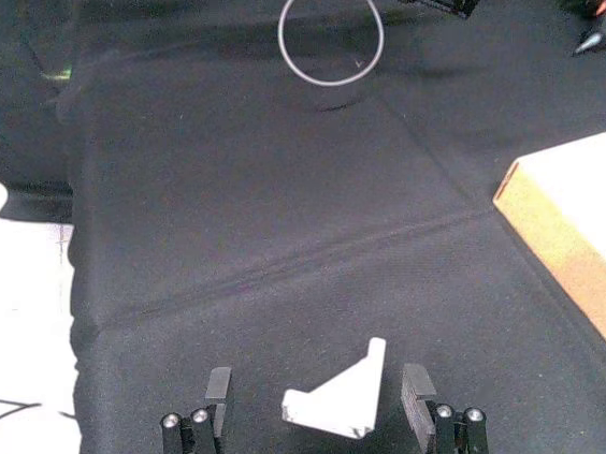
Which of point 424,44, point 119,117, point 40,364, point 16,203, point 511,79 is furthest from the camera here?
point 16,203

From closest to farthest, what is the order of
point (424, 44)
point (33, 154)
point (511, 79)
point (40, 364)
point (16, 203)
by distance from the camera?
point (511, 79) < point (424, 44) < point (40, 364) < point (33, 154) < point (16, 203)

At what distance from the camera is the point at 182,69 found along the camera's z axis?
377 mm

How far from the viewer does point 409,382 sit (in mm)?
151

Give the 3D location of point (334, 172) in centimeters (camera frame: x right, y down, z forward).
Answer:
(2.3, -4.0, 30.9)

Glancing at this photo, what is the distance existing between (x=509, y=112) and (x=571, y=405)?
234 millimetres

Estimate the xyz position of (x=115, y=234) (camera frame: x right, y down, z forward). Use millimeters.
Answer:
(-123, 5, 272)

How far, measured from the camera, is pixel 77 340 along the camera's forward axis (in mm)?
236

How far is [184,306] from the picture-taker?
24.3cm

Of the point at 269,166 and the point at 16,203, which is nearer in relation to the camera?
the point at 269,166

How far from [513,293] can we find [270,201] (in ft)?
0.53

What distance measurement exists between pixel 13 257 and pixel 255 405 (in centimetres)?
104.7

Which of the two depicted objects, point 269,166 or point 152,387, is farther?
point 269,166

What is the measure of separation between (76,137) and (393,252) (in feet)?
0.86

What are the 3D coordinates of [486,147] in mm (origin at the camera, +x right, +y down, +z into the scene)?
(140, -61, 329)

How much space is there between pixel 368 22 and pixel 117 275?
0.35 metres

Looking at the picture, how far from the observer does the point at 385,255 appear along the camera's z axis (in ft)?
0.88

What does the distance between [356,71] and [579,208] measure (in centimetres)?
21.5

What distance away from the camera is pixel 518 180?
0.27 metres

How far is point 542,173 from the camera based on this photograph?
270 mm

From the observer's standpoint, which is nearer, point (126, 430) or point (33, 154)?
point (126, 430)

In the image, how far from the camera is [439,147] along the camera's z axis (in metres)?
0.33

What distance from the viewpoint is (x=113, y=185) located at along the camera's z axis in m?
0.30
